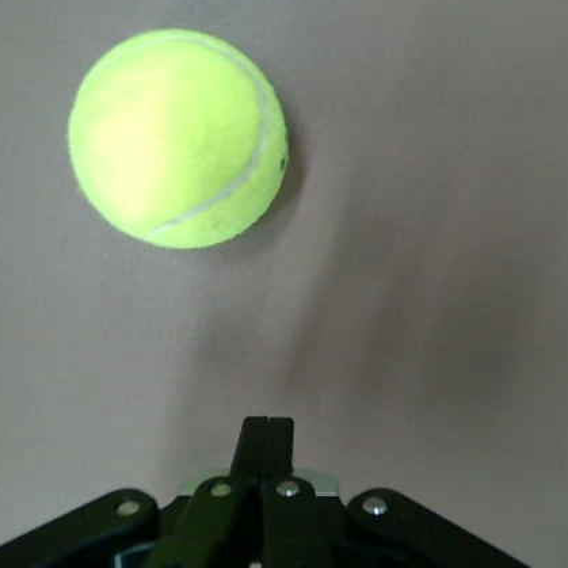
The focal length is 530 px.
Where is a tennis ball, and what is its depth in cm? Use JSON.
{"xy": [176, 137], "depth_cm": 14.0}
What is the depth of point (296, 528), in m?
0.099
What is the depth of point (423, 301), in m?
0.201
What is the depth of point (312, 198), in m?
0.195
